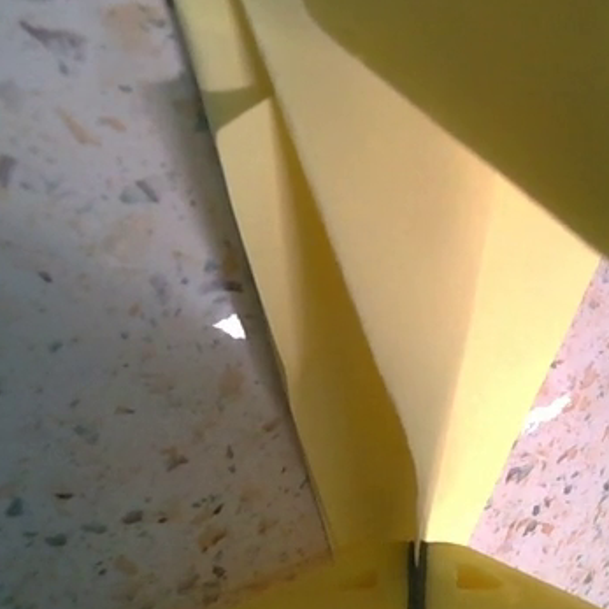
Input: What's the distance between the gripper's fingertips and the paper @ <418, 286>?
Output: Approximately 4 centimeters.
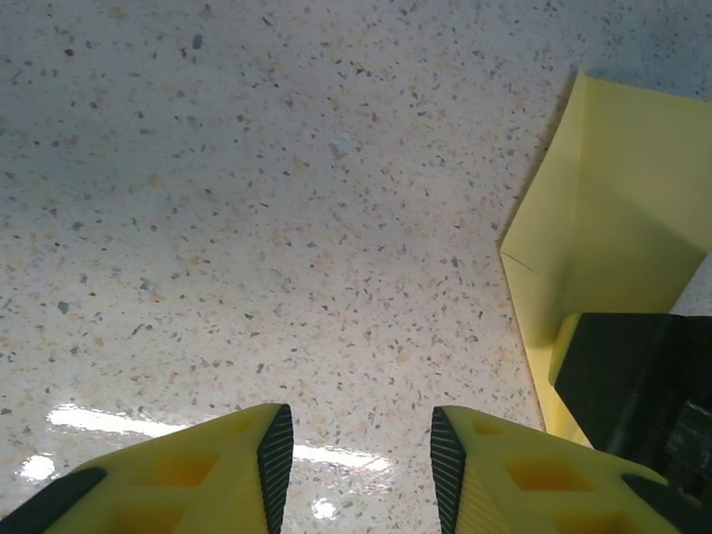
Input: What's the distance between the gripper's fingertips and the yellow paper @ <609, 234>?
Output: Approximately 19 centimeters.
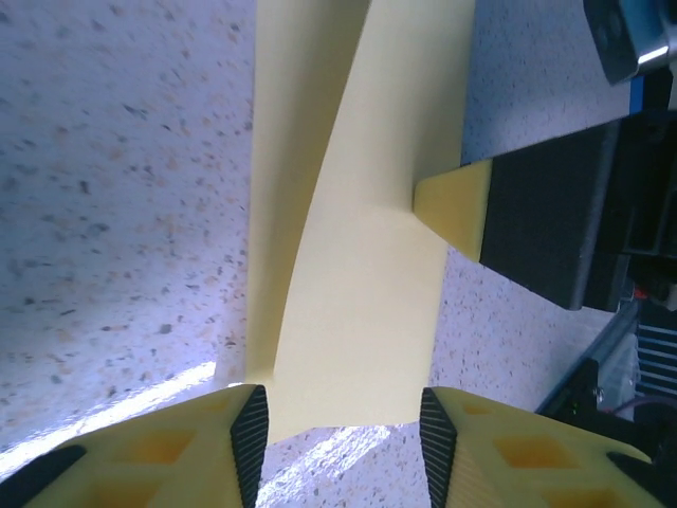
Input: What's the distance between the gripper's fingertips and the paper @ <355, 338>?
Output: Approximately 10 centimeters.
